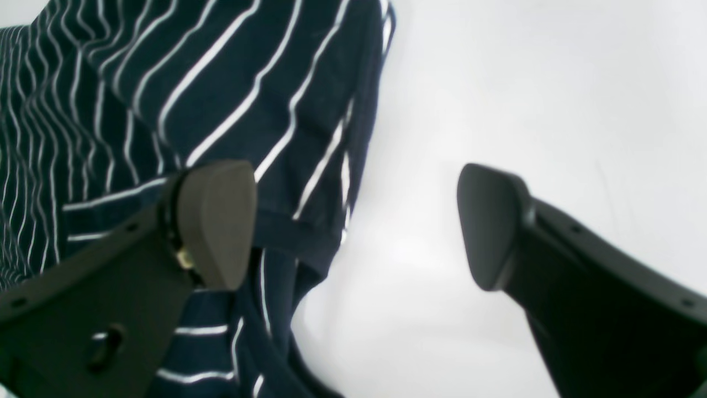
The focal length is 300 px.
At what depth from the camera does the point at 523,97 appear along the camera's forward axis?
0.124 m

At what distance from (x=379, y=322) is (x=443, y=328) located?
3.3 cm

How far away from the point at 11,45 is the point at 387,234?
1.336 ft

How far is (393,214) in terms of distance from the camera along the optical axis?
0.492ft

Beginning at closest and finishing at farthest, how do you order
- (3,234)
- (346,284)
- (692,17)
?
(692,17)
(346,284)
(3,234)

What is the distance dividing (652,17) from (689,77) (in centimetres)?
2.5

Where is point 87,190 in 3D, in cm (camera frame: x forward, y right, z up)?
(24.4, -21.8, 0.7)

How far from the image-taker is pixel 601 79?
11.3cm

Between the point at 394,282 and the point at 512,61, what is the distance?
0.113 metres

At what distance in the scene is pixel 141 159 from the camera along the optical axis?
0.214 meters

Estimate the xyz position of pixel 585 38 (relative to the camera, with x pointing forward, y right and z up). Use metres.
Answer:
(0.114, 0.088, 0.061)

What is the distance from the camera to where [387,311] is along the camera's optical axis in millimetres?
156

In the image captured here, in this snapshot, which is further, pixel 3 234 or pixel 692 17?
pixel 3 234

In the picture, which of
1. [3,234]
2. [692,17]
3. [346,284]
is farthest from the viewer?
[3,234]

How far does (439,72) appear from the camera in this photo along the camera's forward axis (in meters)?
0.137

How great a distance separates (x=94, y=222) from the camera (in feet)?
0.788

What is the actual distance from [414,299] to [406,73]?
109mm

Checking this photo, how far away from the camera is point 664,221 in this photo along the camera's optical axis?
10.9 centimetres

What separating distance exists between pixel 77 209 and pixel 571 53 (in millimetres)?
352

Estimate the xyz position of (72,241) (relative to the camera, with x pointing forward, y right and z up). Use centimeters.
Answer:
(25.9, -24.4, -3.7)

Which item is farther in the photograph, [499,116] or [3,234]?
[3,234]

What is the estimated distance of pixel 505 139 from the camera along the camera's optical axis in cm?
12.8
